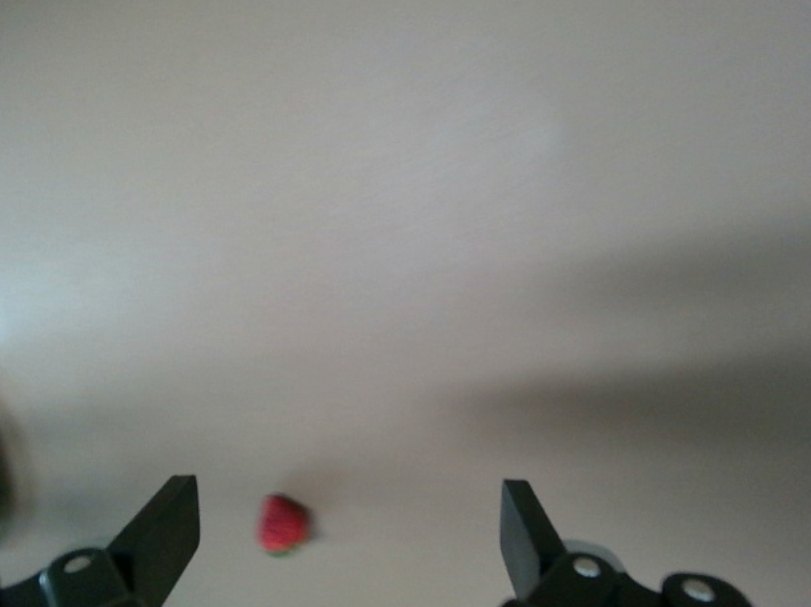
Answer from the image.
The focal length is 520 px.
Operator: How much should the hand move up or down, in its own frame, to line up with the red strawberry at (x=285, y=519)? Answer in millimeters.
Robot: 101 millimeters down
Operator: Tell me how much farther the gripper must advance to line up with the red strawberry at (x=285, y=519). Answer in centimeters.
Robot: 16.0 centimeters
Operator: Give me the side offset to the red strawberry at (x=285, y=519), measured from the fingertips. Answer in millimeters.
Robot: 54 millimeters to the left
